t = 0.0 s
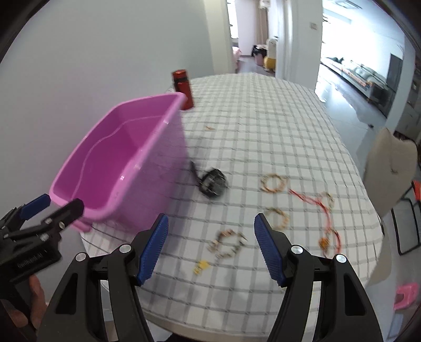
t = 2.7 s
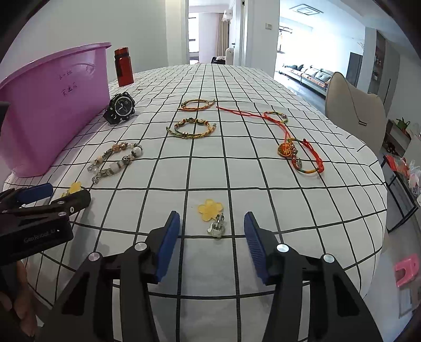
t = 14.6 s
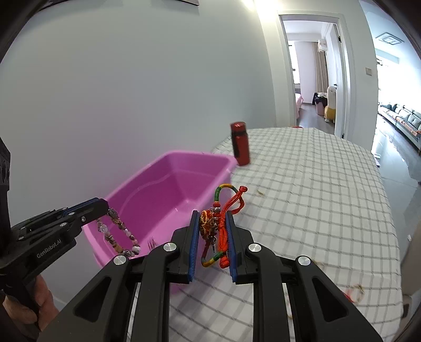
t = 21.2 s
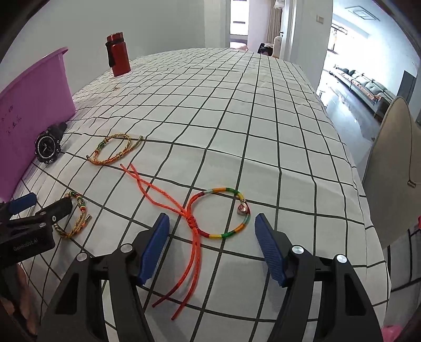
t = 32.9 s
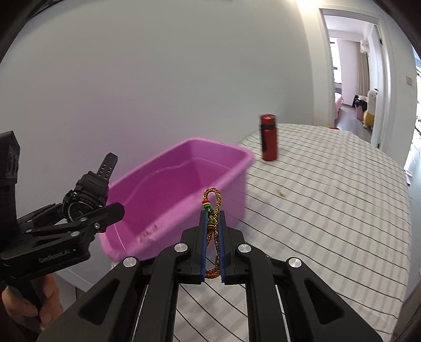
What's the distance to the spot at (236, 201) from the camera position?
About 37.1 cm from the camera.

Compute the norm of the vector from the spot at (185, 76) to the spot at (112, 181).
approx 44.0 cm

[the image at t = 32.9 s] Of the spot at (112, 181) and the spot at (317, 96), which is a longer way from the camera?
That's the spot at (317, 96).

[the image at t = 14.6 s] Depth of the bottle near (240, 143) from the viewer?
Estimated at 64.4 cm.

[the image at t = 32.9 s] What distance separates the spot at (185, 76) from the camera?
Estimated at 49.0 cm.

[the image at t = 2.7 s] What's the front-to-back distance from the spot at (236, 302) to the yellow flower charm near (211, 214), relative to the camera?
Estimated 4.9 cm.

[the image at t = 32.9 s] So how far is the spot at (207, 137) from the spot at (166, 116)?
Straight line: 20.7 cm.

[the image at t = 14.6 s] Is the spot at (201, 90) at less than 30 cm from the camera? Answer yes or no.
No

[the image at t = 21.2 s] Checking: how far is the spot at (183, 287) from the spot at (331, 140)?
It comes to 26.4 cm.

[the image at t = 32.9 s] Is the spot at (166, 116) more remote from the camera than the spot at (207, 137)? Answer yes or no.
No

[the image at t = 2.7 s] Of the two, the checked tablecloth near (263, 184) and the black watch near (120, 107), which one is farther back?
It's the black watch.

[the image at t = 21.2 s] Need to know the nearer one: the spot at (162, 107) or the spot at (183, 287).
It's the spot at (183, 287).

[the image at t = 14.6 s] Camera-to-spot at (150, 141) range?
That's 53.9 cm.

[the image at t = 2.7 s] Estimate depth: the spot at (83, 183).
15.5 cm or so.

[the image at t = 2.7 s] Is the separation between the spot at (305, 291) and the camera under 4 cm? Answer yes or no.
No

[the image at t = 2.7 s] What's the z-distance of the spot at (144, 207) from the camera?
13.6 cm.

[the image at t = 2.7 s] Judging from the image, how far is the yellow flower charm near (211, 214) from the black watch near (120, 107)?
Roughly 25.8 cm.

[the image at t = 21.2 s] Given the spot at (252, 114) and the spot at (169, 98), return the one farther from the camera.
The more distant is the spot at (169, 98).

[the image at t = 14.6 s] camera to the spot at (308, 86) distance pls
About 405.8 cm.

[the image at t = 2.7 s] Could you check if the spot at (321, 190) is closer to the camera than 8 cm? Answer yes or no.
No

